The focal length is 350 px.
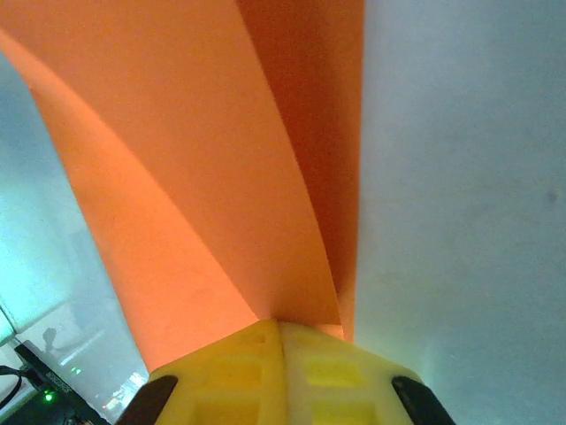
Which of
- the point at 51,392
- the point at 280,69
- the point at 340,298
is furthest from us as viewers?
the point at 51,392

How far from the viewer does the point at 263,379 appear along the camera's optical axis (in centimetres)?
6.3

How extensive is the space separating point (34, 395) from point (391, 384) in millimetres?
485

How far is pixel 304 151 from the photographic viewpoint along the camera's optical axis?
7.3 centimetres

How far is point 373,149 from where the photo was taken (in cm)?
6.6

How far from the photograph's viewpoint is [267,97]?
71 mm

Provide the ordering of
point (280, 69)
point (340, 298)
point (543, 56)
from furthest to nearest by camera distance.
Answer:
point (340, 298)
point (280, 69)
point (543, 56)

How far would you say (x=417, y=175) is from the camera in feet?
0.21

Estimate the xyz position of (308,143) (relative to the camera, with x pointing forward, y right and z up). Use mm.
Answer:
(72, 6, 14)

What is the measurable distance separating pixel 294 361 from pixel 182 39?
7.1 centimetres

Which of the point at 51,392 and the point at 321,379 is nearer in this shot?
the point at 321,379

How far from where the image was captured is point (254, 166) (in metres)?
0.08

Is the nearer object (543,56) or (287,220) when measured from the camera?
(543,56)

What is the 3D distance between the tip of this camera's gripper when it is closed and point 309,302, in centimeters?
1.3

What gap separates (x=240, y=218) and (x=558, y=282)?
67 mm

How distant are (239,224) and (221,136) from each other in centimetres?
2.3

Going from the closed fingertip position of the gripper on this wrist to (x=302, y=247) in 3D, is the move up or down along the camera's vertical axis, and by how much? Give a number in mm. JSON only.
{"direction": "up", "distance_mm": 25}

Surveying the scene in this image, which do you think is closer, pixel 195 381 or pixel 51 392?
pixel 195 381

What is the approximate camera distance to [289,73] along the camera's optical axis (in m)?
0.07

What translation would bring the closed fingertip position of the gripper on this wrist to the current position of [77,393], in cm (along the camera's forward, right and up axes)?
(28.8, -22.8, -16.7)

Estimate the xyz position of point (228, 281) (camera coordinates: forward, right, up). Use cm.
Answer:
(10.6, -1.6, -2.1)

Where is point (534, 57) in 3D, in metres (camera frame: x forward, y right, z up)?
(0.047, 0.035, 0.021)

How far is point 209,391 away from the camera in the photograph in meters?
0.06

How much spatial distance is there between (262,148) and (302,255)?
0.03 metres

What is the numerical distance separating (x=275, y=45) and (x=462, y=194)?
44mm

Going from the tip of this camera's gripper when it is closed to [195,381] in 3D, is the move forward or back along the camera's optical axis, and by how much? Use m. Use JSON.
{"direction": "back", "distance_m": 0.032}

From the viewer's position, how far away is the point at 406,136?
0.06 m
